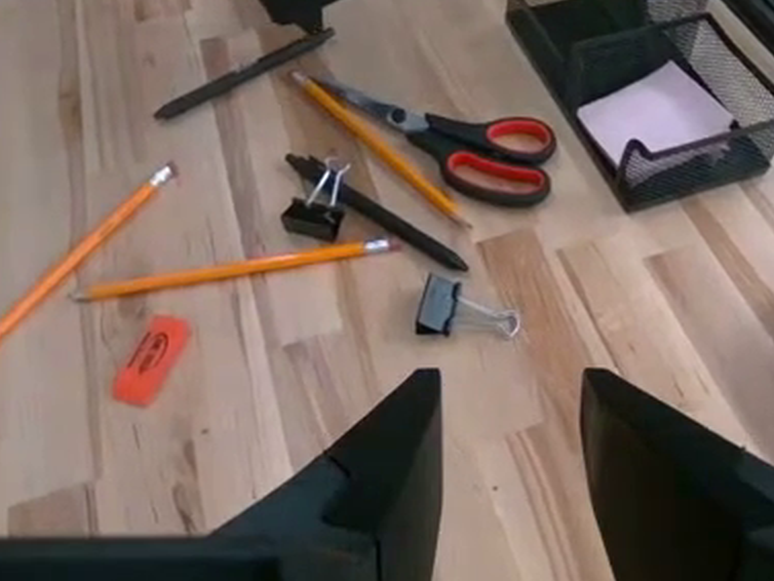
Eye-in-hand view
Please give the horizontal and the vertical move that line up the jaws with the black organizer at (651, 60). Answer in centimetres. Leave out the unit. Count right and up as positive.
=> +11.9, +3.6
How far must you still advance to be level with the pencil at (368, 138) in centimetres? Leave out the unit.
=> 34.4
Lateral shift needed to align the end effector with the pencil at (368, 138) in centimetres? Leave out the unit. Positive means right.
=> -7.0
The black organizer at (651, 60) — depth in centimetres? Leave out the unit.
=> 44.8
